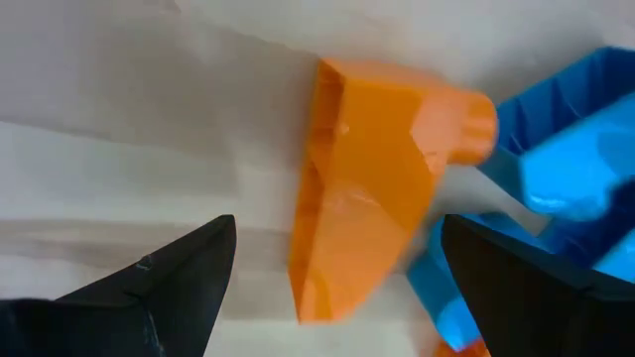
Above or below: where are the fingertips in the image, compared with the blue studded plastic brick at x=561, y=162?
Below
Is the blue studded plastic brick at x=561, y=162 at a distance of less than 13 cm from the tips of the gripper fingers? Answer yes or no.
Yes
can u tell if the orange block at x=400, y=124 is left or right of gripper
Right
